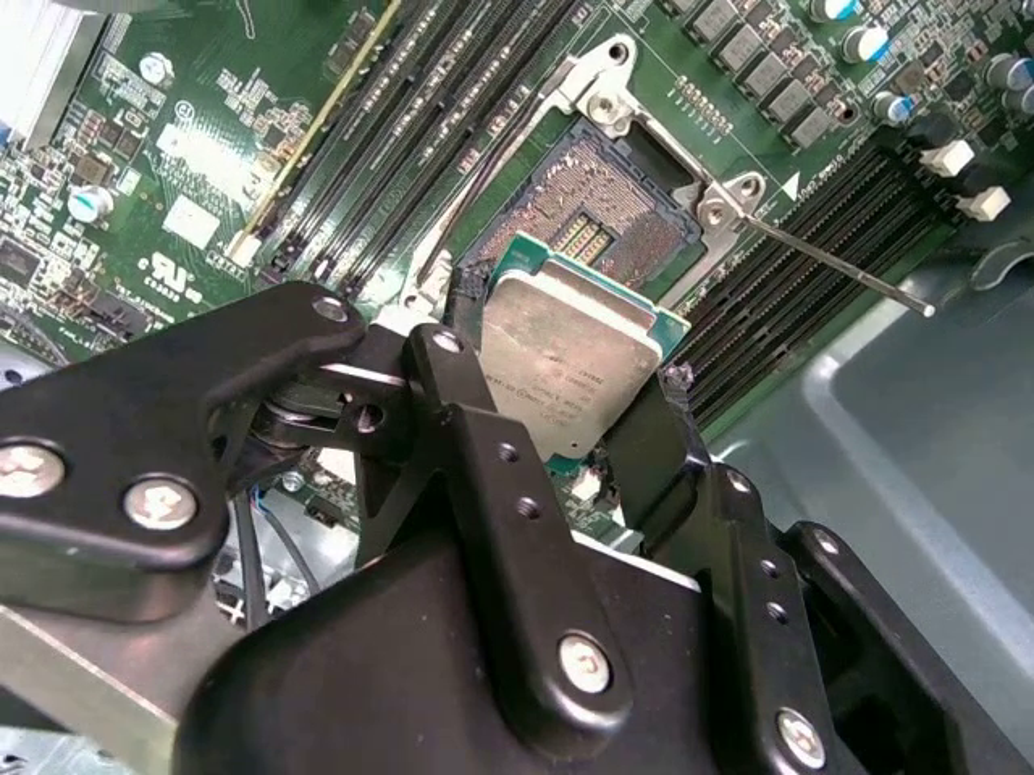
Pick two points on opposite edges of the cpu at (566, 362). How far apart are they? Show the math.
Real size ≈ 4.1 cm
Opposite edges: (483, 315), (632, 400)
Apparent size = √((632 − 483)² + (400 − 315)²) = 172 px
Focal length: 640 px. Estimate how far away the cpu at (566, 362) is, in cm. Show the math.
Depth = focal length × real size / apparent size = 640 × 4.1 / 172 = 15.3 cm
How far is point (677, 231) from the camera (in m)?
0.195
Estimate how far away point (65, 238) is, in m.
0.191
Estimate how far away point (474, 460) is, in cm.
8.5
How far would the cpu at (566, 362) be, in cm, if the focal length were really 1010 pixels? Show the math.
Depth = focal length × real size / apparent size = 1010 × 4.1 / 172 = 24.1 cm
